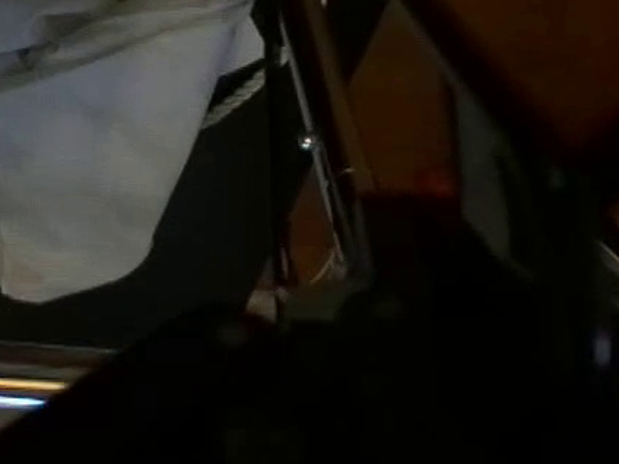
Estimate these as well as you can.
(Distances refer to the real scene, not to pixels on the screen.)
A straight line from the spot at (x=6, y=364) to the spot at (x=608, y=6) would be 124 cm long.
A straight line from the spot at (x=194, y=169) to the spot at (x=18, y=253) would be 16 cm long.
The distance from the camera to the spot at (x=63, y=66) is 68 cm.
